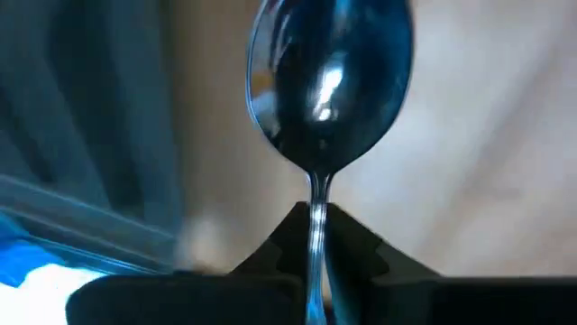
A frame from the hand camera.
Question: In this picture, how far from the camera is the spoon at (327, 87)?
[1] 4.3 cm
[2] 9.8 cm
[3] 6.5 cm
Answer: [2]

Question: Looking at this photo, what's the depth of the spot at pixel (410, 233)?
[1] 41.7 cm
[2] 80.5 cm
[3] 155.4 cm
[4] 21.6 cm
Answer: [4]

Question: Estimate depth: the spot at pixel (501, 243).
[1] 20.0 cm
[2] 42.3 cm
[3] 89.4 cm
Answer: [1]

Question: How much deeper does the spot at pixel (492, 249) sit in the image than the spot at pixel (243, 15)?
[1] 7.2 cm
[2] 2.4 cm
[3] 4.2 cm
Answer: [1]

